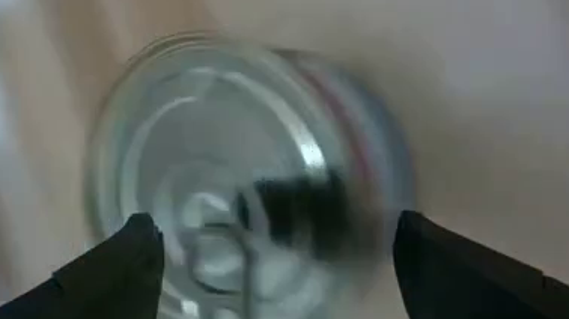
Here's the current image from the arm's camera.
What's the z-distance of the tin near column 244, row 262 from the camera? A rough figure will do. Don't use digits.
twelve centimetres

